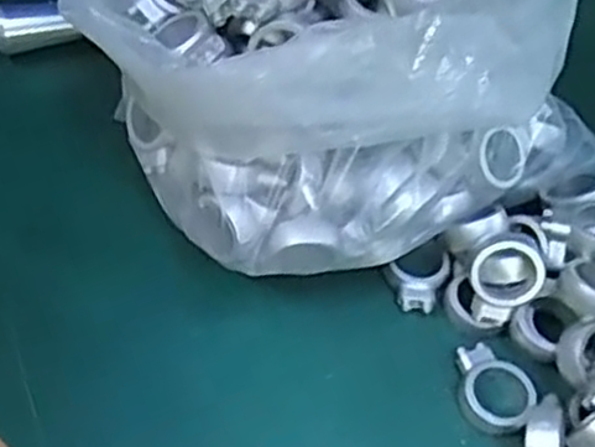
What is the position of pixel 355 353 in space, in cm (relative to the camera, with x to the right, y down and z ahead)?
(2.2, 5.0, 33.5)

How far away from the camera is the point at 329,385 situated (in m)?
0.327

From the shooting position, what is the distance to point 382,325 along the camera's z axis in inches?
13.43

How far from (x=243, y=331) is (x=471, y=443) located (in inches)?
3.68

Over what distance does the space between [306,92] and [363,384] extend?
118 millimetres

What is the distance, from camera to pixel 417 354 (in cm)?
33.5

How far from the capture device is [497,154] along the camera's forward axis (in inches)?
13.60

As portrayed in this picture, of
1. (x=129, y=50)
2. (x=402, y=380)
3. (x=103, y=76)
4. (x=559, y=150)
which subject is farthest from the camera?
(x=103, y=76)

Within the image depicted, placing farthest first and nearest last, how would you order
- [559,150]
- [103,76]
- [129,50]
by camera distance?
[103,76], [559,150], [129,50]

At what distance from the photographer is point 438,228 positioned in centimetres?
33.5

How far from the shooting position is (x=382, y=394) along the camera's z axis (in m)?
0.327

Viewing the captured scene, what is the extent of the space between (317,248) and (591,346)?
0.102 meters

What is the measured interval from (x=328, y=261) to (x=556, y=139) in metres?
0.113

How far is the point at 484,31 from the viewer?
265 mm

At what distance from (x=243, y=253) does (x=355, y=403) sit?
7.2 cm

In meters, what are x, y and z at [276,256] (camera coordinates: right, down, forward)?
(-0.008, 0.012, 0.309)

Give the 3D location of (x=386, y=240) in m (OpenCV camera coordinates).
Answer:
(0.032, 0.007, 0.322)

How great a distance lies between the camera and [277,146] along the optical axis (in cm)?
28.5

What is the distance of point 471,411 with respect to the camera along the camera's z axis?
31.8 centimetres

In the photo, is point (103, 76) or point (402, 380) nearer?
point (402, 380)

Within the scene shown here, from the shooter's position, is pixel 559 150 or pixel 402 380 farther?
pixel 559 150
